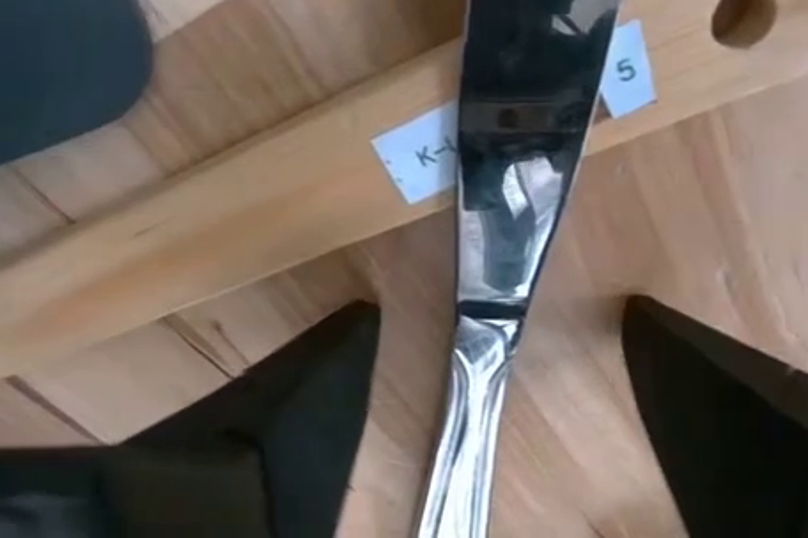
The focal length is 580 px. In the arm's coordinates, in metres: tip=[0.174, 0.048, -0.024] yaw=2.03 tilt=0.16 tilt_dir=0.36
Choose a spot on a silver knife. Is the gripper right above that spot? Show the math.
Silver knife: pixel (505, 167)
Where the gripper would land: (507, 317)
Offset right in the picture ≈ -0.003 m
Offset up in the picture ≈ 0.037 m
Picture right, in the arm's axes = (cos(yaw), sin(yaw)) = (cos(2.03), sin(2.03)) = (-0.443, 0.896)
Picture up, in the arm's axes = (-sin(yaw), cos(yaw)) = (-0.896, -0.443)
Move = offset right × picture right + offset up × picture up = -0.003 × (-0.443, 0.896) + 0.037 × (-0.896, -0.443) = (-0.032, -0.019) m
Target = tip + move = (0.174, 0.048) + (-0.032, -0.019) = (0.142, 0.029) m
Length of the move = √((-0.032)² + (-0.019)²) = 0.037 m
Lined up (within 0.02 m)? 0.037 ≥ 0.02, so no
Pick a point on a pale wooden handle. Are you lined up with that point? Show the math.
Pale wooden handle: pixel (282, 192)
Where the gripper would land: (507, 317)
Offset right in the picture ≈ -0.036 m
Offset up in the picture ≈ 0.031 m
Picture right, in the arm's axes = (cos(yaw), sin(yaw)) = (cos(2.03), sin(2.03)) = (-0.443, 0.896)
Picture up, in the arm's axes = (-sin(yaw), cos(yaw)) = (-0.896, -0.443)
Move = offset right × picture right + offset up × picture up = -0.036 × (-0.443, 0.896) + 0.031 × (-0.896, -0.443) = (-0.012, -0.046) m
Target = tip + move = (0.174, 0.048) + (-0.012, -0.046) = (0.162, 0.002) m
Length of the move = √((-0.012)² + (-0.046)²) = 0.048 m
Lined up (within 0.02 m)? 0.048 ≥ 0.02, so no
